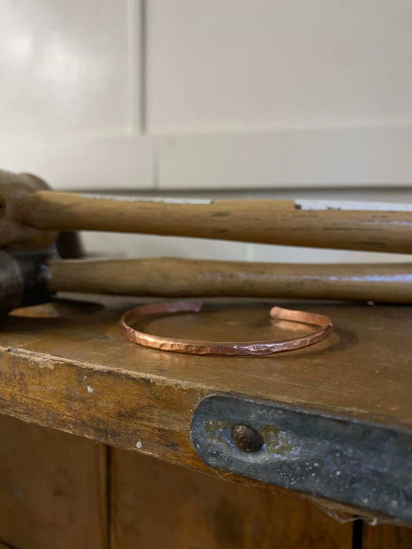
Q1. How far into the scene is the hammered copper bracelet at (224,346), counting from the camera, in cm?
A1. 16.0 cm.

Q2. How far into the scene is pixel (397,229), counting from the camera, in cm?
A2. 20.5 cm.

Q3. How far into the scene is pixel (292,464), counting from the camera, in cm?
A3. 12.5 cm.

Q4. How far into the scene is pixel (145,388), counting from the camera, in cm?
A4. 14.2 cm.

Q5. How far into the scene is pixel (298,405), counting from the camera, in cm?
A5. 12.6 cm.

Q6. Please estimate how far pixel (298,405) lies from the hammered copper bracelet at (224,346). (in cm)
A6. 3.8 cm.

